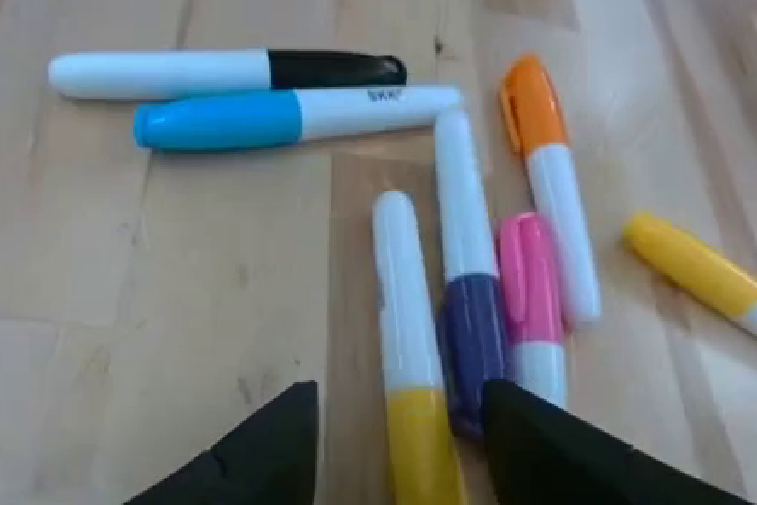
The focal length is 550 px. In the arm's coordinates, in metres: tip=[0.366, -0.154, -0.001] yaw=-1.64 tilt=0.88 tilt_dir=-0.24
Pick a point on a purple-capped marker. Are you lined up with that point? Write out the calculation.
Purple-capped marker: at (474, 333)
Spot straight below the gripper: (405, 408)
Error right in the image: about 0.016 m
Error up in the image: about 0.017 m
Image right, in the arm's axes = (cos(yaw), sin(yaw)) = (cos(-1.64), sin(-1.64)) = (-0.069, -0.998)
Image up, in the arm's axes = (-sin(yaw), cos(yaw)) = (0.998, -0.069)
Move = error right * image right + error up * image up = 0.016 * (-0.069, -0.998) + 0.017 * (0.998, -0.069) = (0.016, -0.017) m
Target = tip + move = (0.366, -0.154) + (0.016, -0.017) = (0.382, -0.171) m
Distance to move = sqrt(0.016^2 + (-0.017)^2) = 0.023 m
Lined up (within 0.02 m)? 0.023 >= 0.02, so no
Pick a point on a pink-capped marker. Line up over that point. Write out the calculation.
Pink-capped marker: at (527, 246)
Spot straight below the gripper: (405, 408)
Error right in the image: about 0.032 m
Error up in the image: about 0.042 m
Image right, in the arm's axes = (cos(yaw), sin(yaw)) = (cos(-1.64), sin(-1.64)) = (-0.069, -0.998)
Image up, in the arm's axes = (-sin(yaw), cos(yaw)) = (0.998, -0.069)
Move = error right * image right + error up * image up = 0.032 * (-0.069, -0.998) + 0.042 * (0.998, -0.069) = (0.040, -0.035) m
Target = tip + move = (0.366, -0.154) + (0.040, -0.035) = (0.406, -0.189) m
Distance to move = sqrt(0.040^2 + (-0.035)^2) = 0.053 m
Lined up before moving (within 0.02 m)? 0.053 >= 0.02, so no
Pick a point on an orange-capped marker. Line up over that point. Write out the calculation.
Orange-capped marker: at (527, 94)
Spot straight below the gripper: (405, 408)
Error right in the image: about 0.040 m
Error up in the image: about 0.097 m
Image right, in the arm's axes = (cos(yaw), sin(yaw)) = (cos(-1.64), sin(-1.64)) = (-0.069, -0.998)
Image up, in the arm's axes = (-sin(yaw), cos(yaw)) = (0.998, -0.069)
Move = error right * image right + error up * image up = 0.040 * (-0.069, -0.998) + 0.097 * (0.998, -0.069) = (0.094, -0.047) m
Target = tip + move = (0.366, -0.154) + (0.094, -0.047) = (0.460, -0.201) m
Distance to move = sqrt(0.094^2 + (-0.047)^2) = 0.105 m
Lined up before moving (within 0.02 m)? 0.105 >= 0.02, so no
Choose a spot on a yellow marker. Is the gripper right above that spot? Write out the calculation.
Yellow marker: at (676, 253)
Spot straight below the gripper: (405, 408)
Error right in the image: about 0.079 m
Error up in the image: about 0.050 m
Image right, in the arm's axes = (cos(yaw), sin(yaw)) = (cos(-1.64), sin(-1.64)) = (-0.069, -0.998)
Image up, in the arm's axes = (-sin(yaw), cos(yaw)) = (0.998, -0.069)
Move = error right * image right + error up * image up = 0.079 * (-0.069, -0.998) + 0.050 * (0.998, -0.069) = (0.044, -0.082) m
Target = tip + move = (0.366, -0.154) + (0.044, -0.082) = (0.410, -0.236) m
Distance to move = sqrt(0.044^2 + (-0.082)^2) = 0.093 m
Lined up (within 0.02 m)? 0.093 >= 0.02, so no
